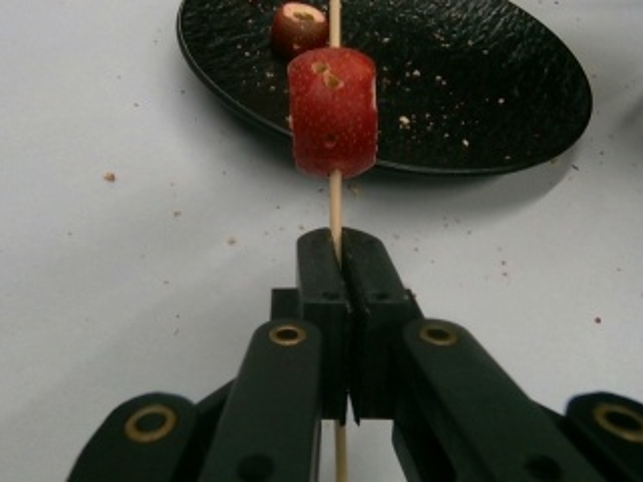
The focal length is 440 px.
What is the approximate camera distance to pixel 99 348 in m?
0.125

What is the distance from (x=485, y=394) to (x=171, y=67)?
0.704ft

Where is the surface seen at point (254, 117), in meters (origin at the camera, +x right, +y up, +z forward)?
(-0.026, 0.047, 0.166)

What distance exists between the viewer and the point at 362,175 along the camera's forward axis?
190 millimetres

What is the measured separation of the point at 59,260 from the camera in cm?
14.0

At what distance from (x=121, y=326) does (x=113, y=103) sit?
0.114 meters

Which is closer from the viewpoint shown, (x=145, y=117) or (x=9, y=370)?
(x=9, y=370)

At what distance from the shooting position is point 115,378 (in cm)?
12.0

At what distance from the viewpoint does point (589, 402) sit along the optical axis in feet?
0.205

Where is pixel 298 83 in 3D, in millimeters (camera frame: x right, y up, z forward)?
(-5, 32, 88)

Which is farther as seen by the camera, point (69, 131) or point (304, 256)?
point (69, 131)

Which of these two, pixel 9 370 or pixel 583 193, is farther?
pixel 583 193

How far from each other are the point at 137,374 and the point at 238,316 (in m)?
0.034

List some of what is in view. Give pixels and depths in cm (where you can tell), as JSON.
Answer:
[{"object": "red-skinned fruit chunk", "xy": [332, 113], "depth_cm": 8.8}, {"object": "thin wooden skewer", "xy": [336, 205]}, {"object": "black plate", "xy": [487, 91], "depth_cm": 23.0}]

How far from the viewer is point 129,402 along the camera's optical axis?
6.0cm

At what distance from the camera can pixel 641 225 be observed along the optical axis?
0.660ft

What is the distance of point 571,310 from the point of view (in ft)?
0.540

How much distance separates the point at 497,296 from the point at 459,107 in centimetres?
10.1
